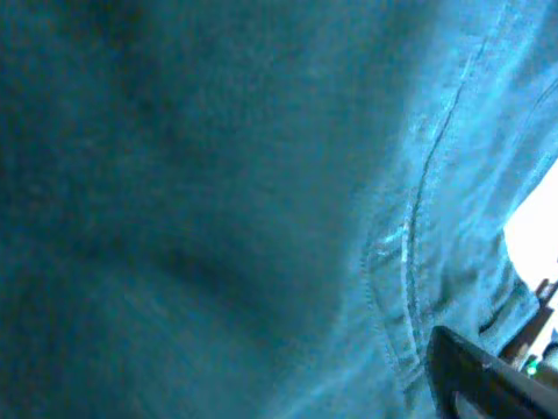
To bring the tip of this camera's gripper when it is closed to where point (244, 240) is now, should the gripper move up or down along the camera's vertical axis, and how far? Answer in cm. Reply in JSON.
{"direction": "up", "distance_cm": 2.4}

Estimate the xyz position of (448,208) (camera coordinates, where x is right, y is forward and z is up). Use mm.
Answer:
(98, 219, 0)

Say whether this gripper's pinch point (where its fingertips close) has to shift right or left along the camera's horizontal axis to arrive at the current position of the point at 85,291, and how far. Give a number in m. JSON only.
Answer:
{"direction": "left", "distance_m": 0.049}

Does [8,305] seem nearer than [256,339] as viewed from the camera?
Yes

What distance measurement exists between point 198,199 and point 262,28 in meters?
0.052

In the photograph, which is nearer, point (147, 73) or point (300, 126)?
point (147, 73)

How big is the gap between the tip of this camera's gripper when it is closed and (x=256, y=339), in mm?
47

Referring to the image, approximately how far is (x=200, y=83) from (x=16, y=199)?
52mm

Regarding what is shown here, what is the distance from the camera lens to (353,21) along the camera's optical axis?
0.126 m

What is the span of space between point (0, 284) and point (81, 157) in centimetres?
3.4

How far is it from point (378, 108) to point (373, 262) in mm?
72

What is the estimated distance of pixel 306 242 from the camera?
143 millimetres

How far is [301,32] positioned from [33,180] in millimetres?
84

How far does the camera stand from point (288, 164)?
0.421 ft

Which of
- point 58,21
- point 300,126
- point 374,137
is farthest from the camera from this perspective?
point 374,137

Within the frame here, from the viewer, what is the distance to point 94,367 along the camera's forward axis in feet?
0.300

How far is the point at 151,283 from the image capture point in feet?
0.357

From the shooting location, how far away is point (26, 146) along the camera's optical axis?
82mm

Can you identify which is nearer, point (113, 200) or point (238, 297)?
point (113, 200)

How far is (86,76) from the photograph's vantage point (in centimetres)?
8.6

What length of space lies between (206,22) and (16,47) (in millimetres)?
43

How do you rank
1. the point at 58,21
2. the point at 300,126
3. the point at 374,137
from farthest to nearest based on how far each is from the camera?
1. the point at 374,137
2. the point at 300,126
3. the point at 58,21

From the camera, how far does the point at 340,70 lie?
130 millimetres

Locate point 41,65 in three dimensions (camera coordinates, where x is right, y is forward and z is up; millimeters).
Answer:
(-51, 79, 31)

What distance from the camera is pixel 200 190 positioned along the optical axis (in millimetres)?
110

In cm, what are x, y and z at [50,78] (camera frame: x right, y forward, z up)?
(-5.0, 8.1, 2.9)

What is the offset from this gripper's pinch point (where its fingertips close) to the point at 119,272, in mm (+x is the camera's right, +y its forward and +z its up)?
(-42, 7, 17)
